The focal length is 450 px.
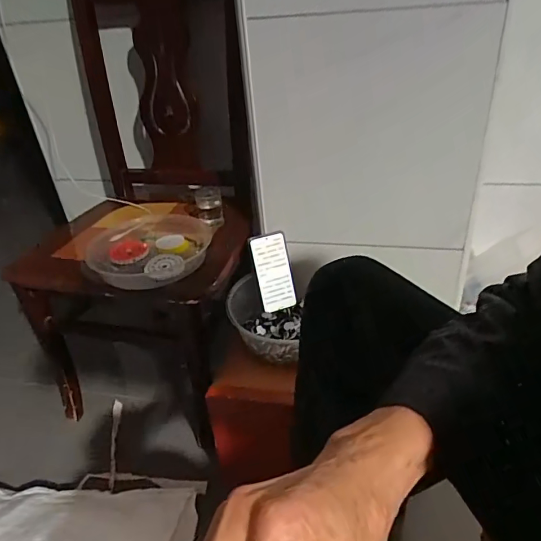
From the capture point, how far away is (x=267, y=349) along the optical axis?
792mm

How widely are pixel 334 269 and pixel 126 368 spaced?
2.223 feet

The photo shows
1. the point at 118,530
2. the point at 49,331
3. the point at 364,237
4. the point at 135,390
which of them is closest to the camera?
the point at 118,530

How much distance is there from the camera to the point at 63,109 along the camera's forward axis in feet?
3.022

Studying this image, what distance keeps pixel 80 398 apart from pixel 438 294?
835 millimetres

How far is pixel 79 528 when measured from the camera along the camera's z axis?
71.5 centimetres

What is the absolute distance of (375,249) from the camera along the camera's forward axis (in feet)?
2.847

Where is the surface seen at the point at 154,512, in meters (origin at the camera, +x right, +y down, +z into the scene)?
(-0.200, 0.418, 0.782)

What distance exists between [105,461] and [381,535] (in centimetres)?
103.5

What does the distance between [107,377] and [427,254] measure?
76.7 cm

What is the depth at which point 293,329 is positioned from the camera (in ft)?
2.807

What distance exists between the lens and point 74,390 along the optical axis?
3.441ft

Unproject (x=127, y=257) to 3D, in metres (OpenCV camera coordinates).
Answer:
(-0.269, -0.024, 0.853)

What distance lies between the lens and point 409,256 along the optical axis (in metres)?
0.864

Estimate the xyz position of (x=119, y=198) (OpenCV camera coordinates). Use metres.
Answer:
(-0.357, -0.170, 1.072)

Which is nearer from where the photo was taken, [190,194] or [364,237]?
[364,237]

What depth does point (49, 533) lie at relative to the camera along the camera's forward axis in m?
0.689

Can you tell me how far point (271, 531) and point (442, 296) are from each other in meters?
0.787

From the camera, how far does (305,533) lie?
19.8cm

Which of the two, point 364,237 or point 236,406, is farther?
point 364,237

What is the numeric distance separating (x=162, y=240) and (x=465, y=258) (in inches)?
23.17

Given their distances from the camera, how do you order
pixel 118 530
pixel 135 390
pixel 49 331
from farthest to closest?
1. pixel 135 390
2. pixel 49 331
3. pixel 118 530

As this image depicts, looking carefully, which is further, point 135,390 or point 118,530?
point 135,390
